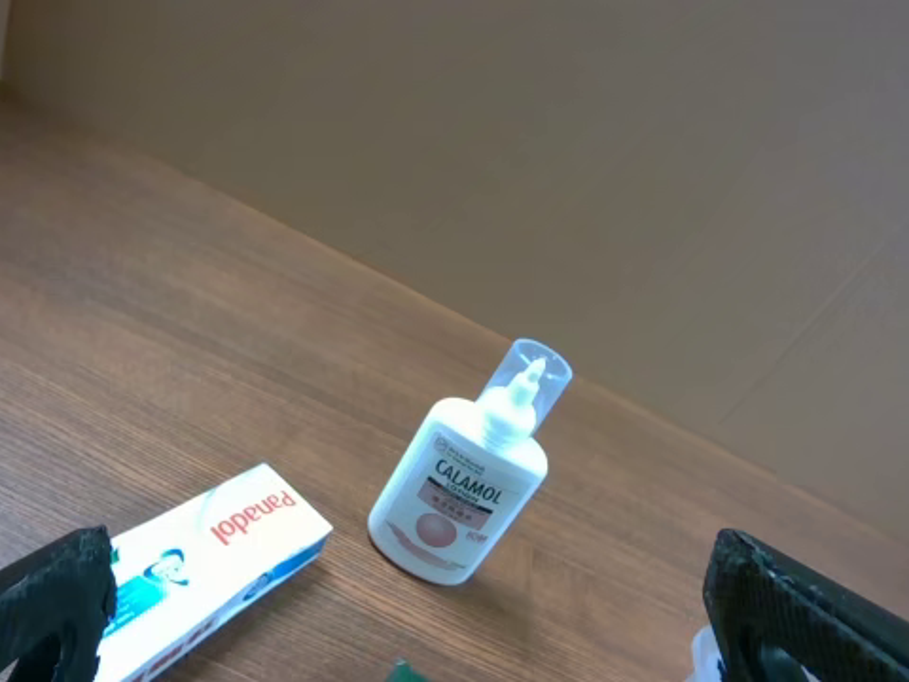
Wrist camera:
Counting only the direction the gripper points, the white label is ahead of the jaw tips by 6.3 inches.
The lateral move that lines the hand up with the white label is 0.9 inches right.
